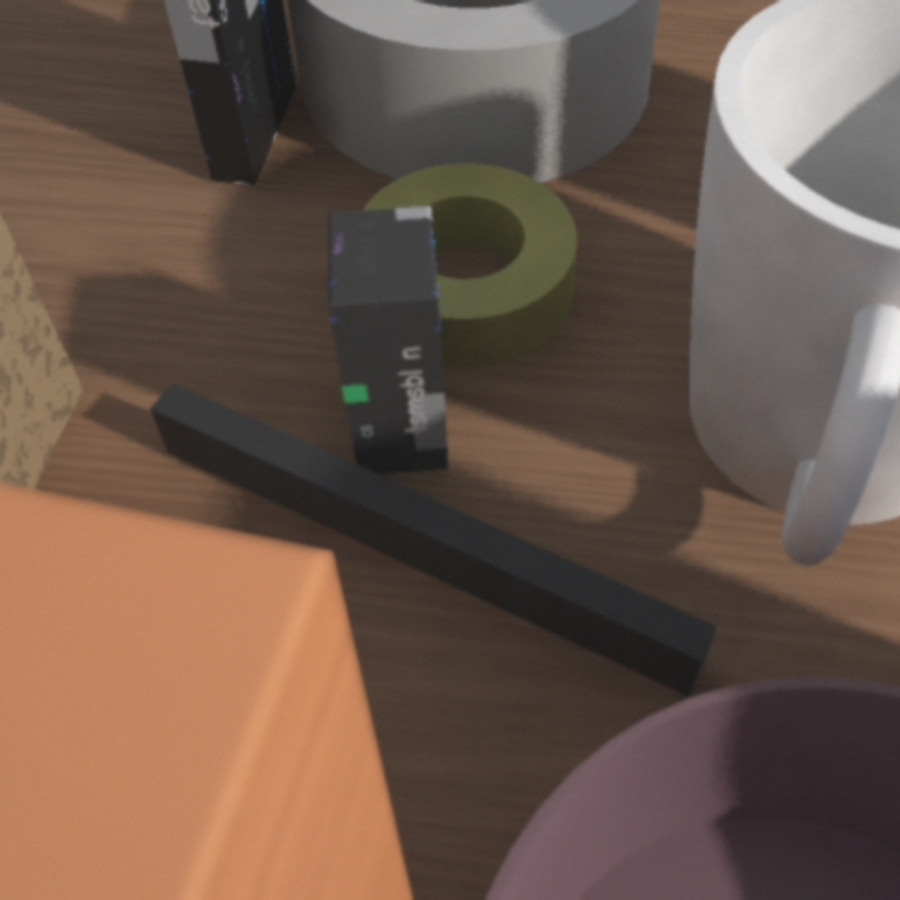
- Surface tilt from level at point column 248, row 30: 90°
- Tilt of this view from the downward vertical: 36°
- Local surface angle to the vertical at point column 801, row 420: 6°
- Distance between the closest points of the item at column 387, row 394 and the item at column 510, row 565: 0.7 cm
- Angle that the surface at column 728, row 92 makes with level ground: 0°
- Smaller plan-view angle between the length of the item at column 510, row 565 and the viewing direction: 58°
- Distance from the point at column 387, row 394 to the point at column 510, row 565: 4.7 cm
